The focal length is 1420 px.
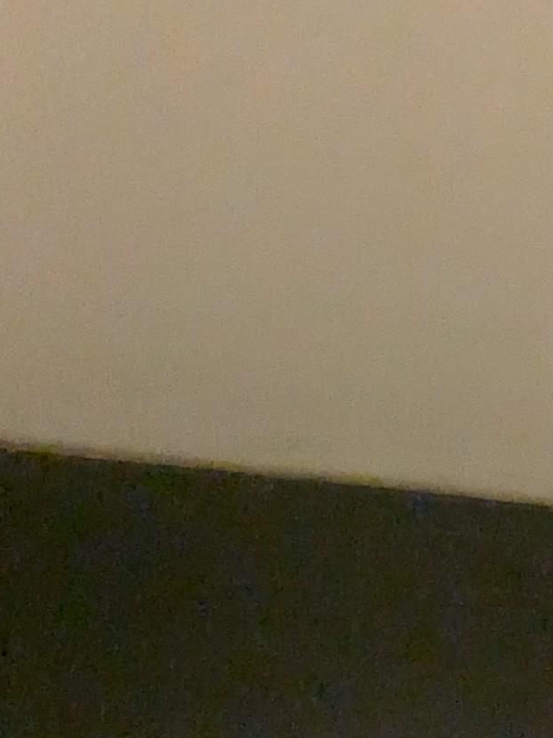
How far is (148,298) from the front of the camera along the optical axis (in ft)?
3.73

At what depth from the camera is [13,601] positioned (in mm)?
1234

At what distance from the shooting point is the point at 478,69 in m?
0.94

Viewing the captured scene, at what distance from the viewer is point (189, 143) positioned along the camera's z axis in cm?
100

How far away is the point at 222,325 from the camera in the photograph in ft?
3.82

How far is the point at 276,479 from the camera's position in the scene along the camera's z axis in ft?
4.41

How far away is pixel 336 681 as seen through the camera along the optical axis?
1.25 metres

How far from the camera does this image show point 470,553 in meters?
1.35

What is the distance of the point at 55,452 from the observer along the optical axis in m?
1.32
